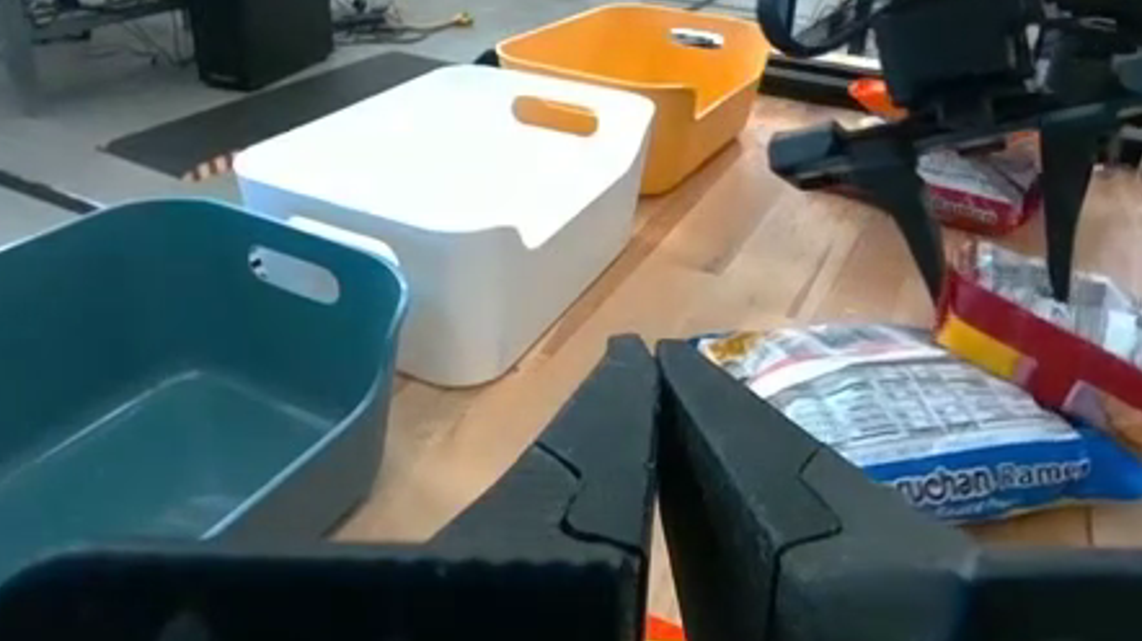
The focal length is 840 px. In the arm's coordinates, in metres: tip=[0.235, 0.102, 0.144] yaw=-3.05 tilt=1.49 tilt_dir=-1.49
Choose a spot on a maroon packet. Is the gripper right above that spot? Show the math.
Maroon packet: at (1096, 352)
Going straight down, the gripper lands: below the image
Error right in the image ~ 0.182 m
Error up in the image ~ 0.170 m
Image right, in the arm's axes = (cos(yaw), sin(yaw)) = (cos(-3.05), sin(-3.05)) = (-0.996, -0.091)
Image up, in the arm's axes = (-sin(yaw), cos(yaw)) = (0.091, -0.996)
Move = error right * image right + error up * image up = 0.182 * (-0.996, -0.091) + 0.170 * (0.091, -0.996) = (-0.166, -0.186) m
New position = tip + move = (0.235, 0.102) + (-0.166, -0.186) = (0.069, -0.084) m
Length of the move = sqrt((-0.166)**2 + (-0.186)**2) = 0.249 m
Lined up (within 0.02 m)? 0.249 >= 0.02, so no
